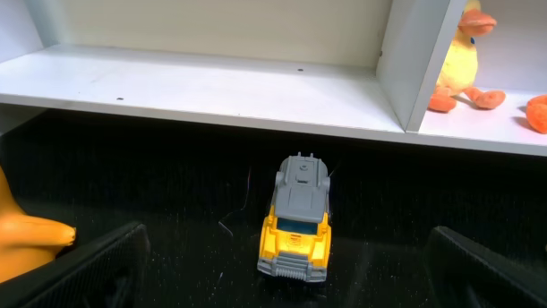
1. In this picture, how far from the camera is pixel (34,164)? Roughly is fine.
0.36m
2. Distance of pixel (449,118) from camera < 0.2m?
no
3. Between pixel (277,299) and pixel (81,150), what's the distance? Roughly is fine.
0.33m
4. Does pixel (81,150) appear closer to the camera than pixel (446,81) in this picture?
no
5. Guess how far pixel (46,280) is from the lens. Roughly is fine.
0.06m
